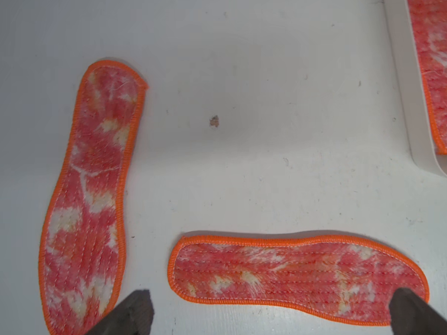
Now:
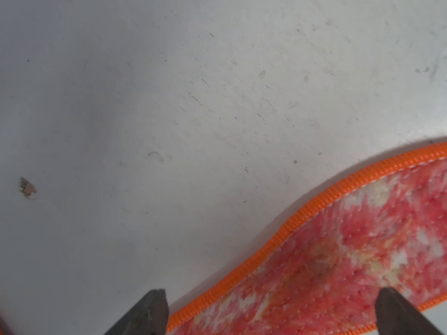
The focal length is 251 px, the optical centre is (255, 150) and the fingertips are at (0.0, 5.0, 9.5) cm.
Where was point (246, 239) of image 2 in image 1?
[295, 229]
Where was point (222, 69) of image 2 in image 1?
[340, 154]
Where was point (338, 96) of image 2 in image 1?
[374, 203]
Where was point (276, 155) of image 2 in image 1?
[335, 204]
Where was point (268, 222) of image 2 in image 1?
[310, 229]
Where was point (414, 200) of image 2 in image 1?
[376, 268]
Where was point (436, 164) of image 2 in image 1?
[393, 259]
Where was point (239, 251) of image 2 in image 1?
[289, 232]
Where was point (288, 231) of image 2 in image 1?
[319, 240]
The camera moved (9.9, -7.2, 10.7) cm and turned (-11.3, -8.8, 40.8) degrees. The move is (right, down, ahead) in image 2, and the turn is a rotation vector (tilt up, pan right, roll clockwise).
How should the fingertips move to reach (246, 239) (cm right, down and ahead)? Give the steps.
Same point in image 1: (295, 229)
Lens distortion: small
Corrected for the turn = (295, 229) rotated by (11.3, 8.8, -40.8) degrees = (358, 125)
Parallax in y = 125 - 239 = -114 px
Pixels from centre = 125 - 150 = -25 px
Depth = (focal length × move down - pixels from centre × move ahead) / parallax = (251 × (-7.2) - (-25) × 10.7) / (-114) = (-1807.2 - (-267.5)) / (-114) = -1539.7 / (-114) = 13.5 cm
Right of the camera ≈ -0.5 cm
Down from the camera ≈ 4.5 cm
From the fingertips = (right, down, depth) - fingertips = (-0.5, 4.5, 13.5) - (0.0, 5.0, 9.5) = (-0.5, -0.5, 4.0) cm
Between the fingers? no
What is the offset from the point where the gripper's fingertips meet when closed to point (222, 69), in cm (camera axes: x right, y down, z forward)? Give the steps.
Same point in image 1: (340, 154)
Lens distortion: small
Corrected for the turn = (340, 154) rotated by (11.3, 8.8, -40.8) degrees = (348, 29)
Parallax in x = 348 - 222 = 126 px
Pixels from centre = 348 - 255 = 93 px
Depth = (focal length × move right - pixels from centre × move ahead) / parallax = (251 × 9.9 - 93 × 10.7) / 126 = (2484.9 - 995.1) / 126 = 1489.8 / 126 = 11.8 cm
Right of the camera ≈ -1.5 cm
Down from the camera ≈ -3.6 cm
From the fingertips = (right, down, depth) - fingertips = (-1.5, -3.6, 11.8) - (0.0, 5.0, 9.5) = (-1.5, -8.6, 2.3) cm
Between the fingers? no
